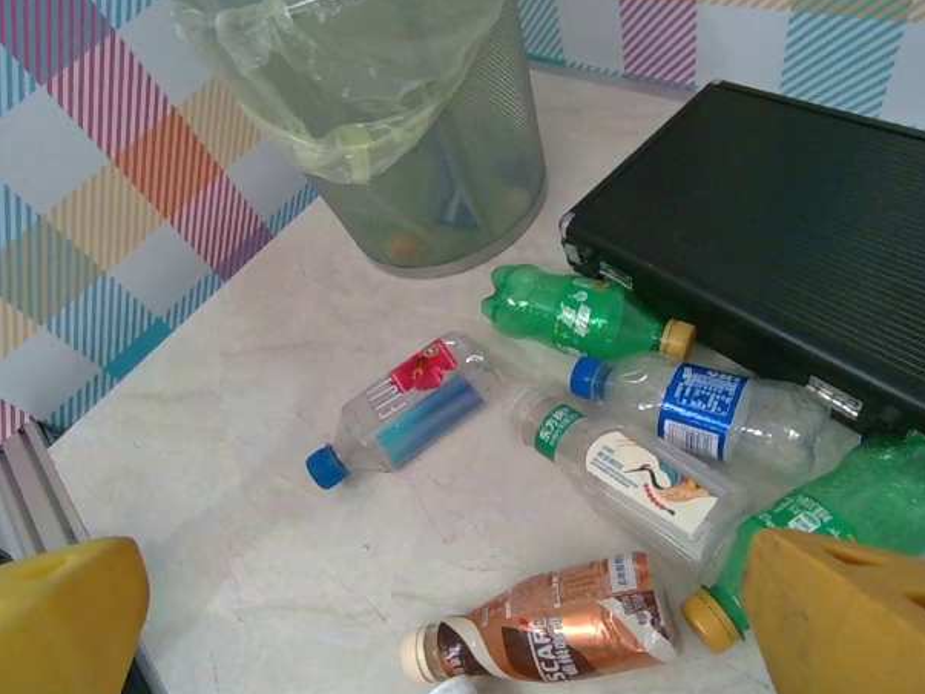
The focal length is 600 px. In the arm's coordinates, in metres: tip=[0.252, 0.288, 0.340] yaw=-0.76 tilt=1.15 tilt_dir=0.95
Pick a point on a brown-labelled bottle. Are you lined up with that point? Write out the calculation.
Brown-labelled bottle: pixel (548, 630)
Spot straight below the gripper: below the image
Error right in the image ≈ -0.023 m
Error up in the image ≈ 0.051 m
Image right, in the arm's axes = (cos(yaw), sin(yaw)) = (cos(-0.76), sin(-0.76)) = (0.725, -0.689)
Image up, in the arm's axes = (-sin(yaw), cos(yaw)) = (0.689, 0.725)
Move = error right · image right + error up · image up = -0.023 · (0.725, -0.689) + 0.051 · (0.689, 0.725) = (0.018, 0.053) m
Target = tip + move = (0.252, 0.288) + (0.018, 0.053) = (0.270, 0.341) m
Length of the move = √(0.018² + 0.053²) = 0.056 m
Lined up (within 0.02 m)? 0.056 ≥ 0.02, so no
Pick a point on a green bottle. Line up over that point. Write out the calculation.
Green bottle: pixel (579, 310)
Spot straight below the gripper: below the image
Error right in the image ≈ 0.026 m
Error up in the image ≈ 0.260 m
Image right, in the arm's axes = (cos(yaw), sin(yaw)) = (cos(-0.76), sin(-0.76)) = (0.725, -0.689)
Image up, in the arm's axes = (-sin(yaw), cos(yaw)) = (0.689, 0.725)
Move = error right · image right + error up · image up = 0.026 · (0.725, -0.689) + 0.260 · (0.689, 0.725) = (0.198, 0.171) m
Target = tip + move = (0.252, 0.288) + (0.198, 0.171) = (0.450, 0.459) m
Length of the move = √(0.198² + 0.171²) = 0.262 m
Lined up before the move (within 0.02 m)? 0.262 ≥ 0.02, so no
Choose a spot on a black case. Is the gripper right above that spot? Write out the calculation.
Black case: pixel (776, 231)
Spot straight below the gripper: below the image
Error right in the image ≈ 0.167 m
Error up in the image ≈ 0.287 m
Image right, in the arm's axes = (cos(yaw), sin(yaw)) = (cos(-0.76), sin(-0.76)) = (0.725, -0.689)
Image up, in the arm's axes = (-sin(yaw), cos(yaw)) = (0.689, 0.725)
Move = error right · image right + error up · image up = 0.167 · (0.725, -0.689) + 0.287 · (0.689, 0.725) = (0.319, 0.093) m
Target = tip + move = (0.252, 0.288) + (0.319, 0.093) = (0.571, 0.381) m
Length of the move = √(0.319² + 0.093²) = 0.332 m
Lined up (within 0.02 m)? 0.332 ≥ 0.02, so no
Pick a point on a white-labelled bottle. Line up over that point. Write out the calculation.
White-labelled bottle: pixel (625, 482)
Spot straight below the gripper: below the image
Error right in the image ≈ 0.032 m
Error up in the image ≈ 0.126 m
Image right, in the arm's axes = (cos(yaw), sin(yaw)) = (cos(-0.76), sin(-0.76)) = (0.725, -0.689)
Image up, in the arm's axes = (-sin(yaw), cos(yaw)) = (0.689, 0.725)
Move = error right · image right + error up · image up = 0.032 · (0.725, -0.689) + 0.126 · (0.689, 0.725) = (0.110, 0.069) m
Target = tip + move = (0.252, 0.288) + (0.110, 0.069) = (0.362, 0.357) m
Length of the move = √(0.110² + 0.069²) = 0.130 m
Lined up before the move (within 0.02 m)? 0.130 ≥ 0.02, so no
